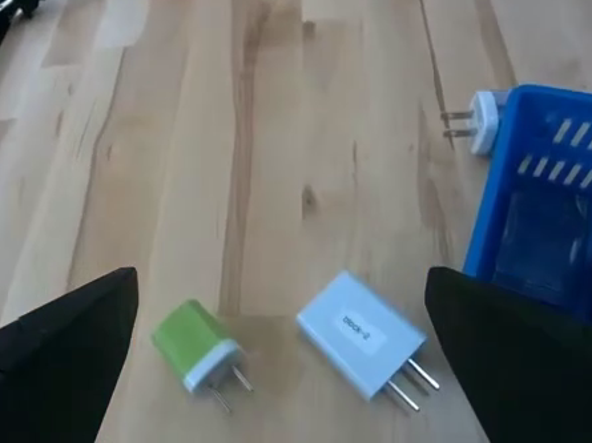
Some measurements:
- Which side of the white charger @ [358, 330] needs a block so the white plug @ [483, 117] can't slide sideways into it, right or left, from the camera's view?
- Right.
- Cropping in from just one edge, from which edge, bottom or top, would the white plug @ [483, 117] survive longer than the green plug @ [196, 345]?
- Bottom.
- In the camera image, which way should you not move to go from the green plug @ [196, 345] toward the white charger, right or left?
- Left.
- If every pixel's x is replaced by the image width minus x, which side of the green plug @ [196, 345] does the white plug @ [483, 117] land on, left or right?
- Left.
